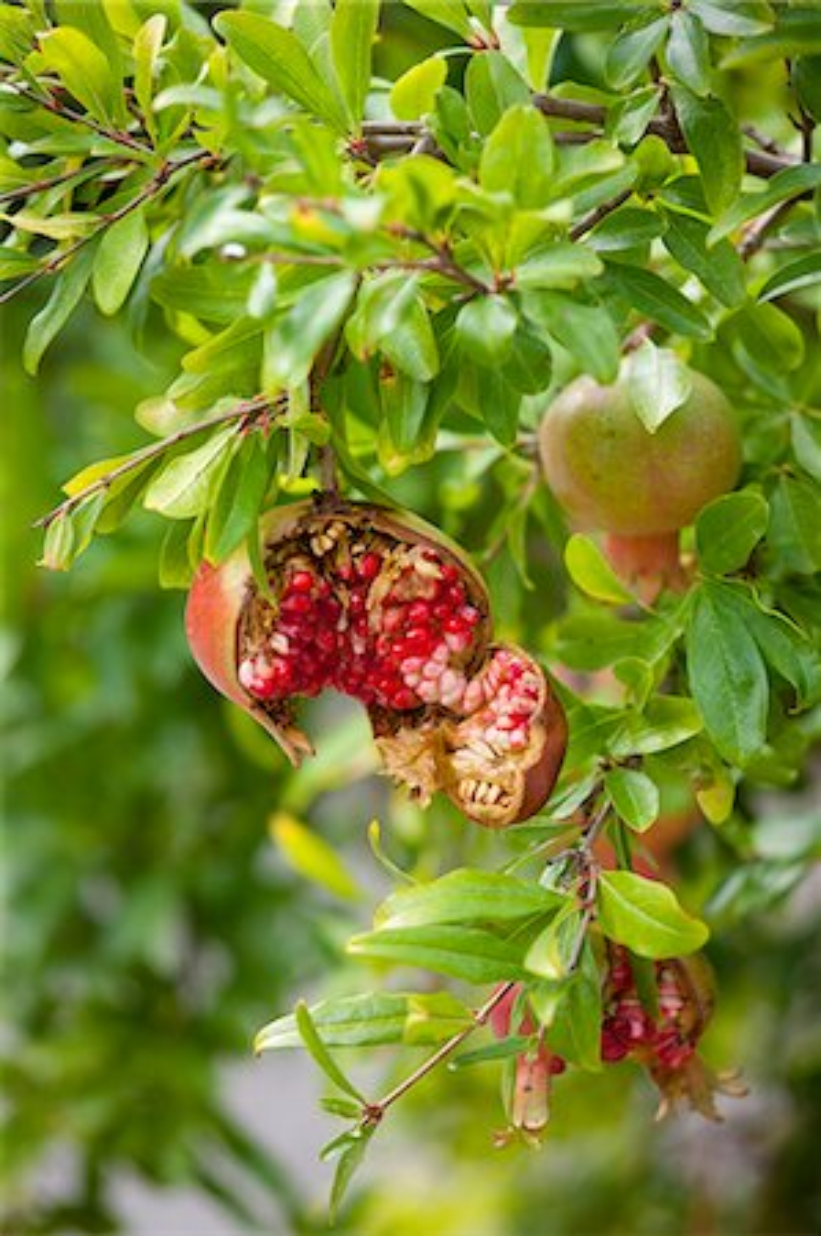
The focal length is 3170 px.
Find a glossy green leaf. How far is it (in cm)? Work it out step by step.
Position in the image: (468, 899)
Endpoints: (380, 907), (558, 894)
Apparent span = sqrt((558 - 380)^2 + (907 - 894)^2) = 178 px
Physical span: about 4.8 cm
Depth = focal length * physical span / apparent span = 3170 * 4.8 / 178 = 85.5 cm
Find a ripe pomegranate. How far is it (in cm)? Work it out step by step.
Position in the image: (383, 652)
Endpoints: (234, 556), (558, 767)
Apparent span = sqrt((558 - 234)^2 + (767 - 556)^2) = 387 px
Physical span: about 10.5 cm
Depth = focal length * physical span / apparent span = 3170 * 10.5 / 387 = 86.0 cm
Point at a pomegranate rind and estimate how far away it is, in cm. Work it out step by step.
Position in the image: (385, 723)
Endpoints: (204, 564), (553, 784)
Apparent span = sqrt((553 - 204)^2 + (784 - 564)^2) = 413 px
Physical span: about 11.2 cm
Depth = focal length * physical span / apparent span = 3170 * 11.2 / 413 = 86.0 cm
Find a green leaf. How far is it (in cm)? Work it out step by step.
Position in the image: (374, 1020)
Endpoints: (256, 1036), (470, 1014)
Apparent span = sqrt((470 - 256)^2 + (1036 - 1014)^2) = 215 px
Physical span: about 6.0 cm
Depth = focal length * physical span / apparent span = 3170 * 6.0 / 215 = 88.5 cm
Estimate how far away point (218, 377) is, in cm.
85.6
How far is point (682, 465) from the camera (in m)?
0.929
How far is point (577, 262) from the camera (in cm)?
78.5
